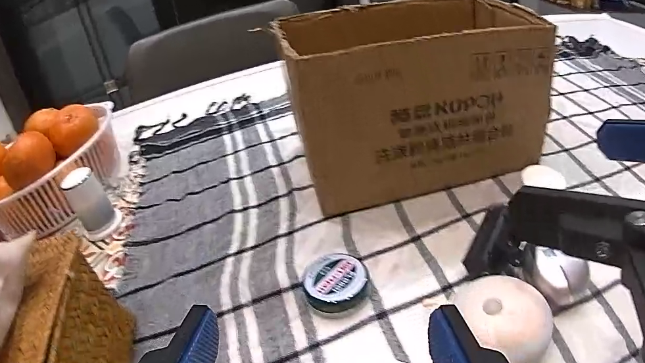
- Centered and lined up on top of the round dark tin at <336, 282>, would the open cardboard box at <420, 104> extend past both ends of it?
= yes
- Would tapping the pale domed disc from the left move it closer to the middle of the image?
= no
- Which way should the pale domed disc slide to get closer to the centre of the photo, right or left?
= left
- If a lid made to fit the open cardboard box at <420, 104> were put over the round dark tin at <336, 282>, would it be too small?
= no
